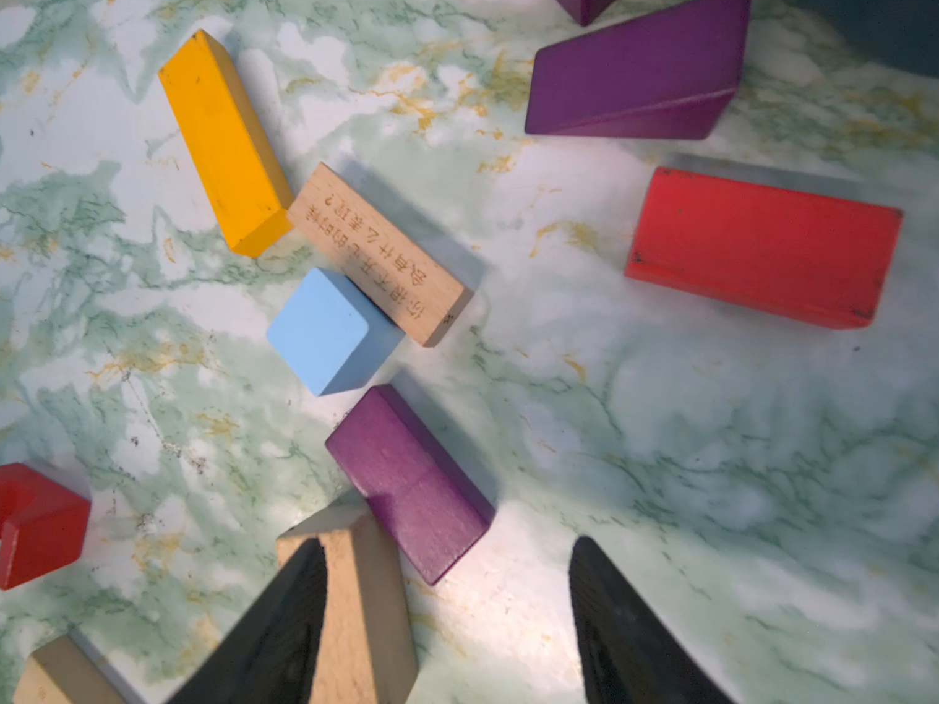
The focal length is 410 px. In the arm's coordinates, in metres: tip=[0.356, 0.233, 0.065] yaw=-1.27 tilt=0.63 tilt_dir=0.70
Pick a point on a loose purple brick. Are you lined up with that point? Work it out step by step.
Loose purple brick: pixel (410, 483)
Going straight down, the gripper lands at: (474, 503)
Offset right in the picture ≈ -0.023 m
Offset up in the picture ≈ 0.005 m
Picture right, in the arm's axes = (cos(yaw), sin(yaw)) = (cos(-1.27), sin(-1.27)) = (0.296, -0.955)
Picture up, in the arm's axes = (-sin(yaw), cos(yaw)) = (0.955, 0.296)
Move = offset right × picture right + offset up × picture up = -0.023 × (0.296, -0.955) + 0.005 × (0.955, 0.296) = (-0.002, 0.023) m
Target = tip + move = (0.356, 0.233) + (-0.002, 0.023) = (0.354, 0.256) m
Length of the move = √((-0.002)² + 0.023²) = 0.023 m
Lined up (within 0.02 m)? 0.023 ≥ 0.02, so no
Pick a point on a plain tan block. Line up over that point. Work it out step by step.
Plain tan block: pixel (365, 578)
Going straight down, the gripper lands at: (474, 503)
Offset right in the picture ≈ -0.034 m
Offset up in the picture ≈ -0.023 m
Picture right, in the arm's axes = (cos(yaw), sin(yaw)) = (cos(-1.27), sin(-1.27)) = (0.296, -0.955)
Picture up, in the arm's axes = (-sin(yaw), cos(yaw)) = (0.955, 0.296)
Move = offset right × picture right + offset up × picture up = -0.034 × (0.296, -0.955) + (-0.023) × (0.955, 0.296) = (-0.032, 0.026) m
Target = tip + move = (0.356, 0.233) + (-0.032, 0.026) = (0.324, 0.259) m
Length of the move = √((-0.032)² + 0.026²) = 0.041 m
Already lined up (within 0.02 m)? 0.041 ≥ 0.02, so no
